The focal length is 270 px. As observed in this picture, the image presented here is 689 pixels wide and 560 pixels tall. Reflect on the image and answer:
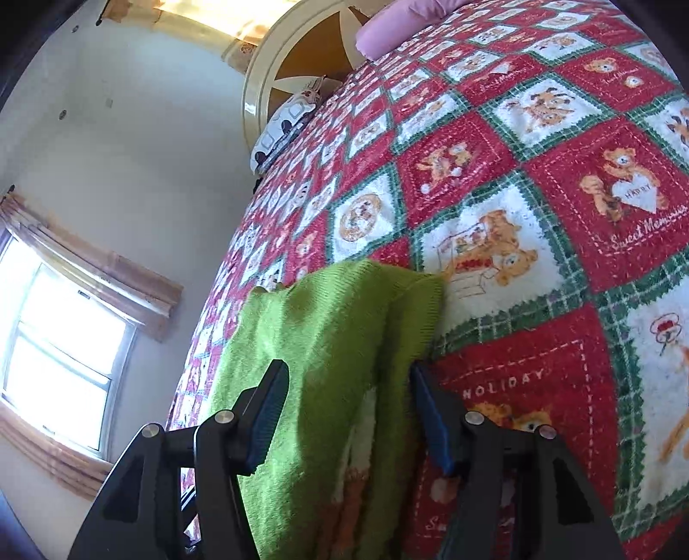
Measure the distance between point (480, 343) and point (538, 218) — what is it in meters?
0.068

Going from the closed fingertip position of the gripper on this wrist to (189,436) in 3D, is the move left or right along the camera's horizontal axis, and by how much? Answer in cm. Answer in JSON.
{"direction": "left", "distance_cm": 5.3}

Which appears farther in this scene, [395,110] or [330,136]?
[330,136]

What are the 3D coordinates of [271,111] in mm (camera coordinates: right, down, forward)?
(-454, -1132, 1272)

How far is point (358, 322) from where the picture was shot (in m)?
0.116

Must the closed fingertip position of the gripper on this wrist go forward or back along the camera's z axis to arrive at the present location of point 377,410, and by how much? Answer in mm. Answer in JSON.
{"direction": "back", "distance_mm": 24}

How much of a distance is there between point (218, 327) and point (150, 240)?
152.9 cm

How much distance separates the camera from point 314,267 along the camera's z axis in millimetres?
260

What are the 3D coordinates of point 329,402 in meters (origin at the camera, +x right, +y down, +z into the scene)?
(-0.007, 0.042, 0.102)

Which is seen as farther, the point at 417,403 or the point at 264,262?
the point at 264,262

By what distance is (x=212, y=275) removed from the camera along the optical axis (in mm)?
1681

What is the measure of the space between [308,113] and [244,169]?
3.051ft

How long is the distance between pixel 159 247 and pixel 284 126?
46.04 inches

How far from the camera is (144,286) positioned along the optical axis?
1.293 m

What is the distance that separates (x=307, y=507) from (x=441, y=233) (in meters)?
0.156

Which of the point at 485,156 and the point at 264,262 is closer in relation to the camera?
the point at 485,156

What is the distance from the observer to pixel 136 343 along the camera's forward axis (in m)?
1.252

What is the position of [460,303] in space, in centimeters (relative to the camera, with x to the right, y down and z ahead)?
(5.4, 0.2, 11.7)

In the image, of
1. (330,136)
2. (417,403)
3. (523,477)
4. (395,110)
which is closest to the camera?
(523,477)

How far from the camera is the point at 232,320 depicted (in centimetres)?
41.2

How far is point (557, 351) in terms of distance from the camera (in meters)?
0.072

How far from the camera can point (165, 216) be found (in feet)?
5.069

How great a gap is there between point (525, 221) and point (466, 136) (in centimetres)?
10.6

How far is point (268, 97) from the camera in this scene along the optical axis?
3.908 ft

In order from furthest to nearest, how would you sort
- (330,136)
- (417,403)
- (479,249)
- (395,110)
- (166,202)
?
1. (166,202)
2. (330,136)
3. (395,110)
4. (479,249)
5. (417,403)

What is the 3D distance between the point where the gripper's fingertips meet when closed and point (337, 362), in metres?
0.024

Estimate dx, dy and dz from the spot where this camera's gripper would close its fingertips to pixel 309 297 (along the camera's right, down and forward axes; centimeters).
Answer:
(-2.3, -3.7, 2.4)
